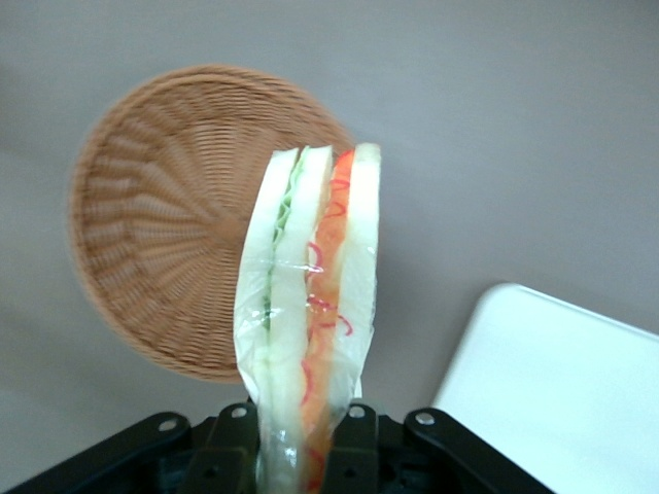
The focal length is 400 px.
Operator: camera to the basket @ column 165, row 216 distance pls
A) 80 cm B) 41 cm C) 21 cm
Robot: B)
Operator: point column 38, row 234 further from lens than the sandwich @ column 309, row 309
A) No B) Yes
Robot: B)
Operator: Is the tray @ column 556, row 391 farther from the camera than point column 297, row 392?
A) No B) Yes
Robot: B)
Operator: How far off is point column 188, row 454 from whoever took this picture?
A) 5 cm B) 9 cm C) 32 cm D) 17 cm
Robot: B)
